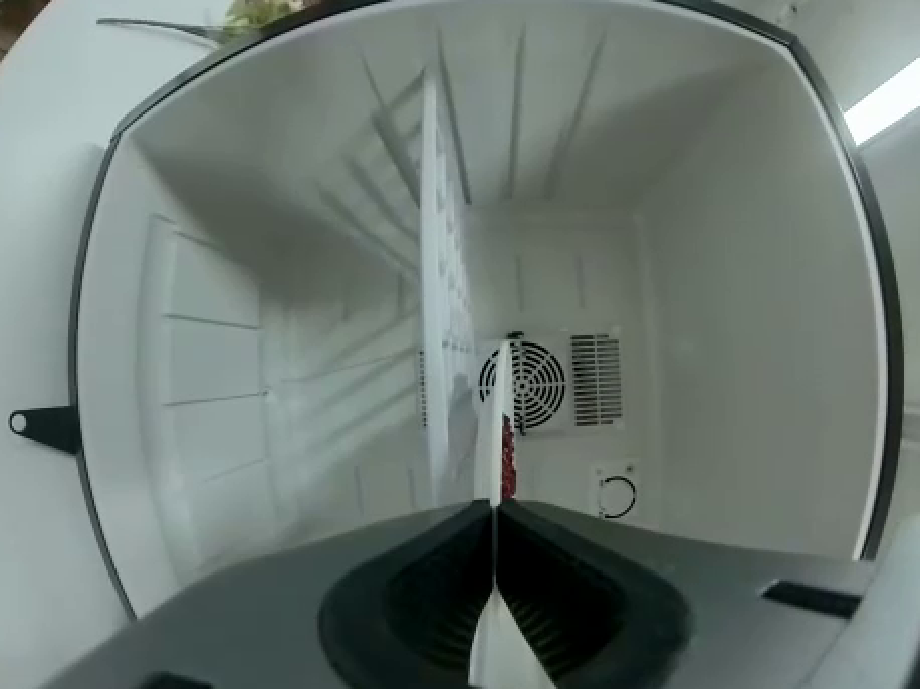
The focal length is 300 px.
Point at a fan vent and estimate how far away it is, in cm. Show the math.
Pixel: (595, 356)
Endpoints: (594, 337), (599, 425)
Span in the image = √((599 − 594)² + (425 − 337)²) = 88 px
True span ≈ 8.4 cm
Distance = focal length × true span / span in the image = 300 × 8.4 / 88 = 28.6 cm
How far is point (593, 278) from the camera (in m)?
0.273
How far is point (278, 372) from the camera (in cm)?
27.2
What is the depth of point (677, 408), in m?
0.237
